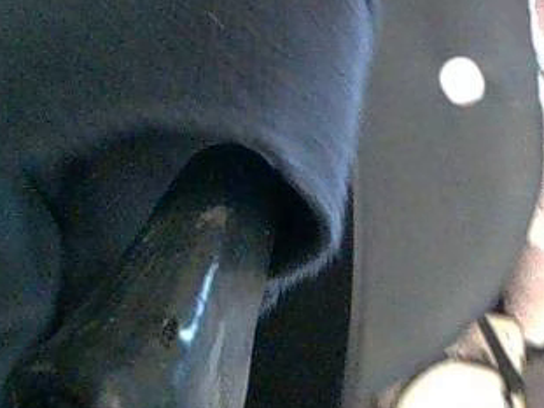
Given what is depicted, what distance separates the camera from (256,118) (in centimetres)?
8.1

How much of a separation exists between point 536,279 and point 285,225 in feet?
2.856

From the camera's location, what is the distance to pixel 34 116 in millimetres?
96

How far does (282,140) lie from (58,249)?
0.183 ft

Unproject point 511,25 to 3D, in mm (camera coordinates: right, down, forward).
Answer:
(127, -94, 358)

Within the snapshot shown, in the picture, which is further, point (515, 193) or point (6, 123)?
point (515, 193)

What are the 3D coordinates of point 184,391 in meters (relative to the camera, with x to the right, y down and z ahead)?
(-0.007, 0.016, 0.064)

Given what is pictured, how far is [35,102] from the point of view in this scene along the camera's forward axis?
0.096m

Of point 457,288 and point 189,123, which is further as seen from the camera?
point 457,288

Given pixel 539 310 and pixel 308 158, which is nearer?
pixel 308 158

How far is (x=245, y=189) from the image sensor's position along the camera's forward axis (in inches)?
3.06

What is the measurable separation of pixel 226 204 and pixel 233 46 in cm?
2.4

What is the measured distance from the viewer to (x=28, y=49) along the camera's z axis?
9.7 centimetres

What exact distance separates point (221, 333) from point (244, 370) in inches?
0.41

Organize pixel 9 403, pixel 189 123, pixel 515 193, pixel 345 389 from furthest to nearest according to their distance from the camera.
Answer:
1. pixel 515 193
2. pixel 345 389
3. pixel 189 123
4. pixel 9 403

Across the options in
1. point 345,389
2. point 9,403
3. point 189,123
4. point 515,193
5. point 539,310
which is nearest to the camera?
point 9,403

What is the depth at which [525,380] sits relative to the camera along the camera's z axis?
96.6 centimetres

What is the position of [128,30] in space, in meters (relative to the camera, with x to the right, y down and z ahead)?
(-0.019, -0.023, 0.094)

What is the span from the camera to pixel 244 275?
7.6 centimetres

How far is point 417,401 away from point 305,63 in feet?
2.667

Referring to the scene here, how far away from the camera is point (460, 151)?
0.369 m

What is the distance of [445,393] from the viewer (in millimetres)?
835
